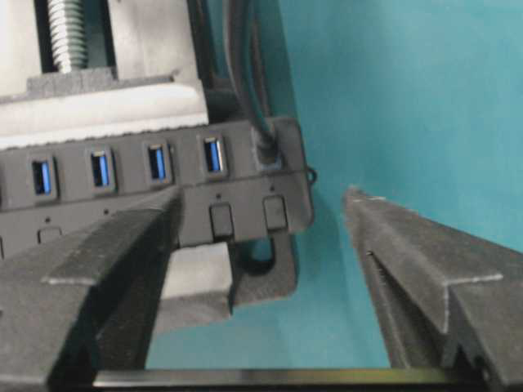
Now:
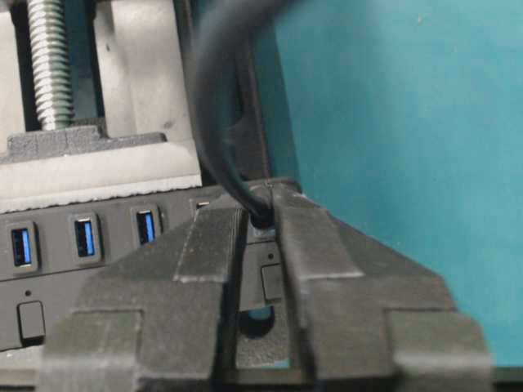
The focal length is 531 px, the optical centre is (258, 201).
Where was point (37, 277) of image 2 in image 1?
[56, 205]
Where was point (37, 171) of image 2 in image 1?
[55, 109]
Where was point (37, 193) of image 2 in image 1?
[56, 129]
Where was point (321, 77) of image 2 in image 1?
[320, 32]
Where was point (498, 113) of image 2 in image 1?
[488, 69]
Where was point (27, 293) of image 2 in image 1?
[47, 220]
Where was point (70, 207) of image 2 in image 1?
[86, 142]
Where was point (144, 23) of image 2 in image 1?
out of view
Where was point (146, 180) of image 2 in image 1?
[156, 118]
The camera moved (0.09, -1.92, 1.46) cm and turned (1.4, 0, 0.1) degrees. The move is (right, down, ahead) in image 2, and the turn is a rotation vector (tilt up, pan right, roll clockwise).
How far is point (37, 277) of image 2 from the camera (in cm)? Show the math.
In image 1: (56, 205)
Lens distortion: small
Without the rotation = (56, 205) rotated by (-1.4, 0, -0.1) degrees = (56, 218)
Disparity in y = 218 - 277 = -59 px
Pixels from centre = 218 - 201 = 17 px
Depth = (focal length * move down - pixels from centre * move ahead) / disparity = (531 * (-1.92) - 17 * 1.46) / (-59) = (-1019.52 - 24.82) / (-59) = -1044.34 / (-59) = 17.7 cm
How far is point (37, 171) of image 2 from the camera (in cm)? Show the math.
In image 1: (55, 109)
Lens distortion: small
Without the rotation = (55, 109) rotated by (-1.4, 0, -0.1) degrees = (56, 123)
Disparity in y = 123 - 171 = -48 px
Pixels from centre = 123 - 201 = -78 px
Depth = (focal length * move down - pixels from centre * move ahead) / disparity = (531 * (-1.92) - (-78) * 1.46) / (-48) = (-1019.52 - (-113.88)) / (-48) = -905.64 / (-48) = 18.9 cm
